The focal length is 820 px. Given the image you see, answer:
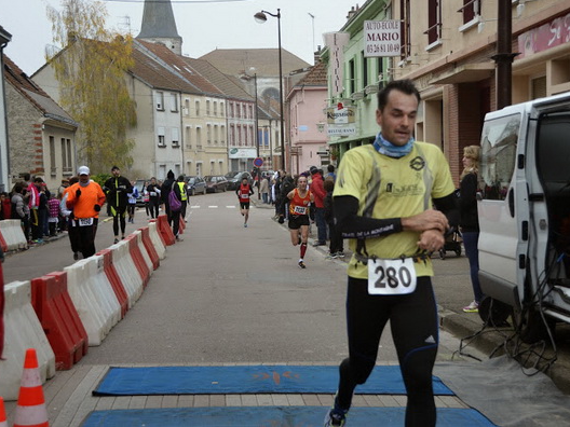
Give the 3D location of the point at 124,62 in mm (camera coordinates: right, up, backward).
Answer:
(-10461, 9899, -53911)

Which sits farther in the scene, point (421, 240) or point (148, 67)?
point (148, 67)

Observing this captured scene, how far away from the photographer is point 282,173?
3966cm

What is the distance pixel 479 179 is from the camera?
8.14m

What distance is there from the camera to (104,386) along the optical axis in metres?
6.43

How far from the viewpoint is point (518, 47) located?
1562 centimetres

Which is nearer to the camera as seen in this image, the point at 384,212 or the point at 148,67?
the point at 384,212

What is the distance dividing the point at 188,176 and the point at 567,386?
66.8 metres

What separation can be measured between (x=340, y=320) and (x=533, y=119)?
3670 mm

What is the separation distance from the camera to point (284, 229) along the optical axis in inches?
1113

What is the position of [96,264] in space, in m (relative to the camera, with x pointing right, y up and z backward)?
(-2.03, -0.55, -8.92)

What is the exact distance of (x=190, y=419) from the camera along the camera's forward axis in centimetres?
555

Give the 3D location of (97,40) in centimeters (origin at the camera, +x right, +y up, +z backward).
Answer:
(-1180, 1092, -5208)

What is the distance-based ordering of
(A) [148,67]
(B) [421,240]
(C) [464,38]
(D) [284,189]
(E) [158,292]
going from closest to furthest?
(B) [421,240] → (E) [158,292] → (C) [464,38] → (D) [284,189] → (A) [148,67]

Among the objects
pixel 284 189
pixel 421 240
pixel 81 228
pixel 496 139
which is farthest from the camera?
pixel 284 189

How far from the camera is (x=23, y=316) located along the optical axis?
6445 millimetres

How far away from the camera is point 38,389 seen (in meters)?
4.62

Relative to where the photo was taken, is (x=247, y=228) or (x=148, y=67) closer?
(x=247, y=228)

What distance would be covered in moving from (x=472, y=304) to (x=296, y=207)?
6677 mm

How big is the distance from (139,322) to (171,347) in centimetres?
156

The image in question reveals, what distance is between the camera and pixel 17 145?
37.9 meters

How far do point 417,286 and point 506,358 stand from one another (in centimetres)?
334

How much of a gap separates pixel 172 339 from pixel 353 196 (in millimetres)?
4915
